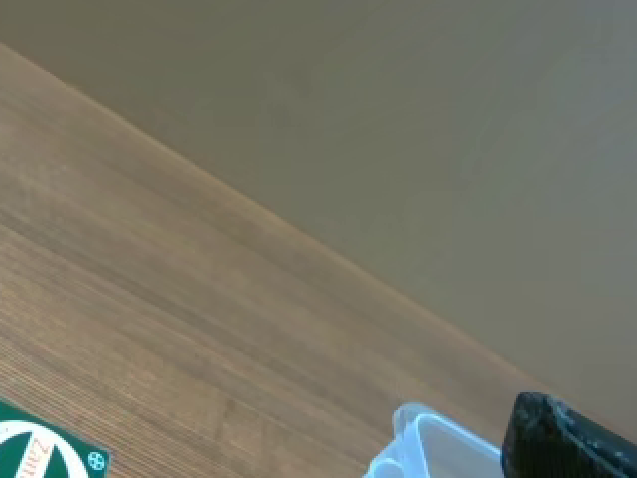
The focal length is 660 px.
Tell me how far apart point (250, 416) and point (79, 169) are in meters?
0.225

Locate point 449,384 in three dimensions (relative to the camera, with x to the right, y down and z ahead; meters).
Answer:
(0.108, 0.124, 0.597)

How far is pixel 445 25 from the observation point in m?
0.566

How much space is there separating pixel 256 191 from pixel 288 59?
0.132m

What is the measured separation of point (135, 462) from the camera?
307mm

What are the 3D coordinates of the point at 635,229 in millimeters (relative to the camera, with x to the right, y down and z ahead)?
(289, -10, 666)

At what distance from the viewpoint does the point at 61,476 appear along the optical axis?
243mm

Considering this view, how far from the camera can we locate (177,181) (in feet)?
1.847

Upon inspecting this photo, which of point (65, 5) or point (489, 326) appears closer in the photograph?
point (65, 5)

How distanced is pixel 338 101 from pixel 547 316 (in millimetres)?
311

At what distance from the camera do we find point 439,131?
2.006 feet

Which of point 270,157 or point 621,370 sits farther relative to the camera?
point 621,370

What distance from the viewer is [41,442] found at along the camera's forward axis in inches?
9.74

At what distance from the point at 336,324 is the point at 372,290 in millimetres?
109

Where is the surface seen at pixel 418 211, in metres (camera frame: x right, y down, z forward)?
(0.092, -0.027, 0.650)

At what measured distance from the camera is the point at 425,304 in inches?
27.58

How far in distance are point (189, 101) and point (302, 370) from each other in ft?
0.889

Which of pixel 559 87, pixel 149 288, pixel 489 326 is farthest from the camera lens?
pixel 489 326

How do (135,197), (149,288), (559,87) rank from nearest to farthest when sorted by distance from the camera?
(149,288), (135,197), (559,87)

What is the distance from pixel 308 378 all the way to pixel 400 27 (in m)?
0.304

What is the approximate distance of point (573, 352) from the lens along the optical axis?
734mm

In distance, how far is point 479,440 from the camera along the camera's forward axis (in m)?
0.325
